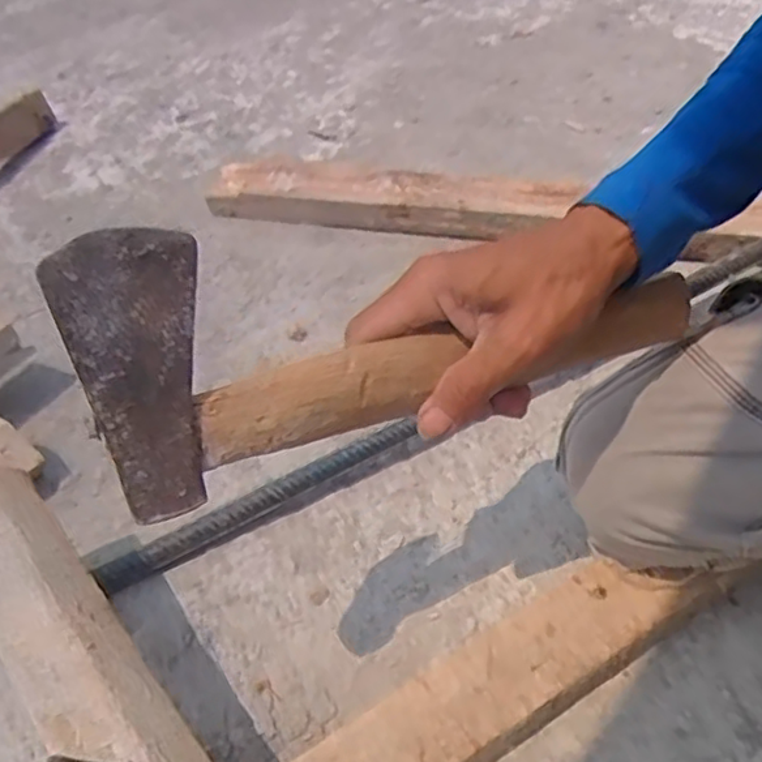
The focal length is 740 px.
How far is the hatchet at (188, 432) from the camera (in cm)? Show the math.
Edge pixels: (116, 474), (675, 274)
True size ≈ 28.9 cm
Size in pixels = sqrt((675 - 116)^2 + (474 - 274)^2) = 594 px
Depth = focal length * true size / size in pixels = 740 * 28.9 / 594 = 36.0 cm
